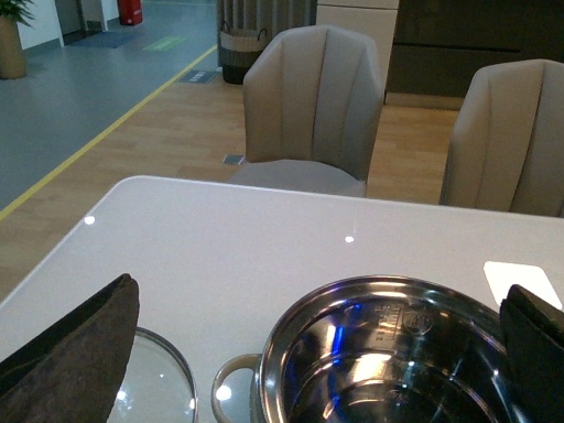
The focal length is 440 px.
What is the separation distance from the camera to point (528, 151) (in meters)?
1.179

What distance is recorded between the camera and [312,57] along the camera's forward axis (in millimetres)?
1411

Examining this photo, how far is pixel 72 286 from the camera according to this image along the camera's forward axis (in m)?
0.622

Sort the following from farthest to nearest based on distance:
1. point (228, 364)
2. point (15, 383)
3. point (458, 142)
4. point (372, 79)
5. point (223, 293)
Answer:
point (372, 79), point (458, 142), point (223, 293), point (228, 364), point (15, 383)

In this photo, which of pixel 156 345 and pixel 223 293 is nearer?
pixel 156 345

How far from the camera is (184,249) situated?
70.3 cm

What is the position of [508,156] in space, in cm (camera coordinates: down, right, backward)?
(-14.7, 61.1, -118.3)

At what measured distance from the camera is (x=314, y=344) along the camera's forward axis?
0.402 meters

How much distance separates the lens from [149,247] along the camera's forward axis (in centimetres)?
70.5

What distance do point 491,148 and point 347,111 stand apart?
465mm

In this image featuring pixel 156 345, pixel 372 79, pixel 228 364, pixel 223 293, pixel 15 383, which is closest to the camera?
pixel 15 383

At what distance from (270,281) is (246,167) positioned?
971 millimetres

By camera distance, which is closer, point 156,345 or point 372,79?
point 156,345

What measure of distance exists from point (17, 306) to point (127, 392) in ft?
0.751

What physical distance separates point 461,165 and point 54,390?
119.6cm

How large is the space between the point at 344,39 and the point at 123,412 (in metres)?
1.211

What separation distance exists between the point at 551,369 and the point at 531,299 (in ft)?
0.048

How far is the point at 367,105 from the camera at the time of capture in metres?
1.352

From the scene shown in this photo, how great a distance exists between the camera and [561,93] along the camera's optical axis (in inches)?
43.43

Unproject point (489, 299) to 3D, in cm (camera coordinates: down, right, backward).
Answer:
(12.3, 29.1, -61.9)

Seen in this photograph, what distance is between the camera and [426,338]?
1.357 feet

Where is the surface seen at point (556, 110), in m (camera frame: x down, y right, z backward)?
(-0.258, 0.703, -1.116)
